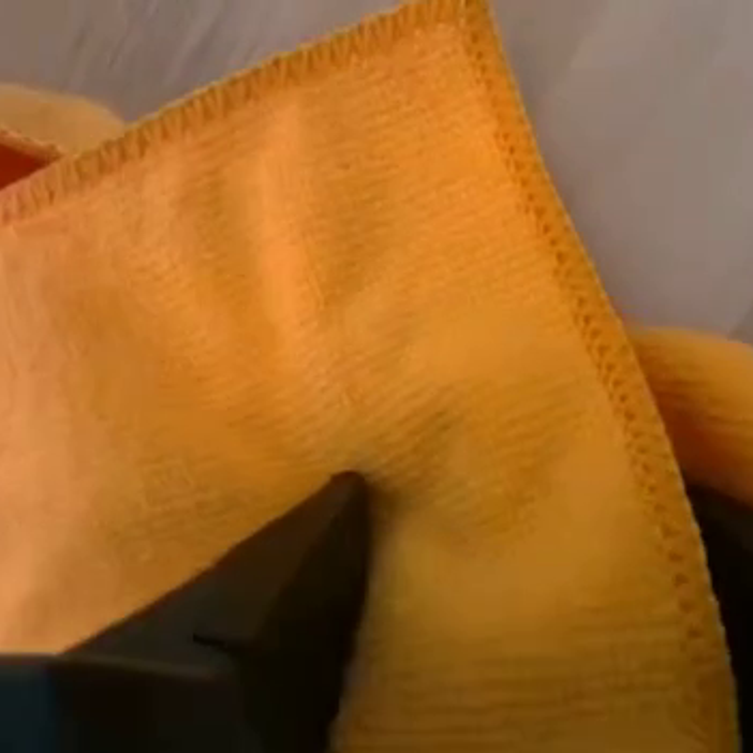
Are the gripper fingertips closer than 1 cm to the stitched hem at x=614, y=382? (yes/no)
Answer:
No.
